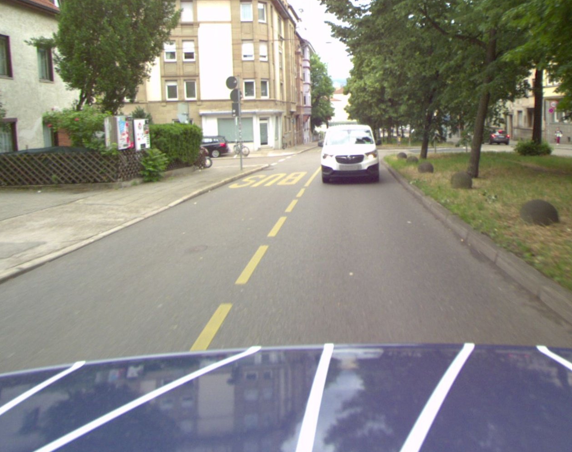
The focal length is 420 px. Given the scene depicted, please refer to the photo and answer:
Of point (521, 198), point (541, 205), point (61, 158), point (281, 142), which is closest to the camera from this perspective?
point (541, 205)

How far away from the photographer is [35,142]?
17263mm

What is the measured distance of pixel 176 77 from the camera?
33506mm

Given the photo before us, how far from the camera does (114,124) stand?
12605 millimetres

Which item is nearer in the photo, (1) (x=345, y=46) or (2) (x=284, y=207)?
(2) (x=284, y=207)

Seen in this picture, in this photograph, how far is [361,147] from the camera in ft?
43.9

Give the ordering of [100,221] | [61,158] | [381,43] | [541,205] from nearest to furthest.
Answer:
[541,205] → [100,221] → [381,43] → [61,158]

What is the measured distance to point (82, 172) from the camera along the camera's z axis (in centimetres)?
1306

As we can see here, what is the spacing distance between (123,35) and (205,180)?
5.65m

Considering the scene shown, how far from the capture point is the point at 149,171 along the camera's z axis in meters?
14.3

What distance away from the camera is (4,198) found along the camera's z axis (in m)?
12.9

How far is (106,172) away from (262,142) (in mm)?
23289

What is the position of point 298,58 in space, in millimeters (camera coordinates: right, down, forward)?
(1495, -19464, 46036)

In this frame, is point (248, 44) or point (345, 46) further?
point (248, 44)

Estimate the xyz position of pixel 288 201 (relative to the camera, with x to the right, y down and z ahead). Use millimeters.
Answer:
(99, -626, 10481)

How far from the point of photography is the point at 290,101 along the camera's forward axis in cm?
4227

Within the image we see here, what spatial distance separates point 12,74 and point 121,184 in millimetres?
7244

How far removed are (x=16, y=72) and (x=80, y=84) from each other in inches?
153

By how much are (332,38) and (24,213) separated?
8.87 metres

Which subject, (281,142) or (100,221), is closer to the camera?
(100,221)

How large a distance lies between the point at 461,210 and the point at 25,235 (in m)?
7.98

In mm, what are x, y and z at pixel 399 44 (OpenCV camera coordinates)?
(3057, -4807, 10149)

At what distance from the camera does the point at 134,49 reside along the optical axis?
14.3 metres
